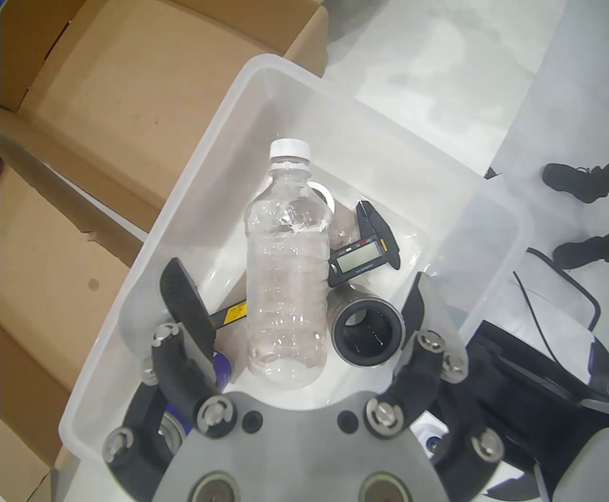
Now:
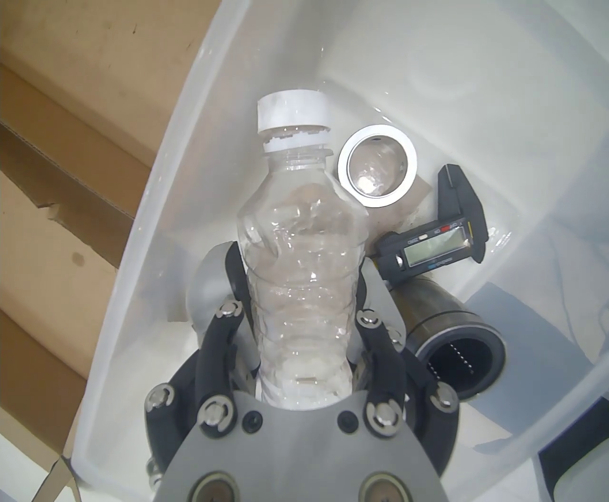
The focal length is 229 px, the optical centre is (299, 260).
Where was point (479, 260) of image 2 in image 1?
[397, 267]
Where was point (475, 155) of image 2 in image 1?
[381, 194]
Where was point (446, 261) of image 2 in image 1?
[368, 267]
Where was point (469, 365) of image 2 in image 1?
[384, 335]
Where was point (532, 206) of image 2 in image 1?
[430, 225]
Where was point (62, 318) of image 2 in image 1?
[63, 336]
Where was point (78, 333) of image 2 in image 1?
[75, 349]
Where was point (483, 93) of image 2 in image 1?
[381, 155]
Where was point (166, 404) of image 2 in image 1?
on the gripper
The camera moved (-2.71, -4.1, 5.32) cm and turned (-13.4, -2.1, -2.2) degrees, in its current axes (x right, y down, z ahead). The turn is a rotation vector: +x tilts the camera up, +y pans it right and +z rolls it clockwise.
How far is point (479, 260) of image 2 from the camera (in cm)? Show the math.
Match in image 1: (397, 267)
Lens distortion: too large to triangulate
Estimated depth ≈ 15.8 cm
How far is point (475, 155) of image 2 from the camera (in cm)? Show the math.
Match in image 1: (381, 194)
Lens distortion: too large to triangulate
Estimated depth ≈ 14.9 cm
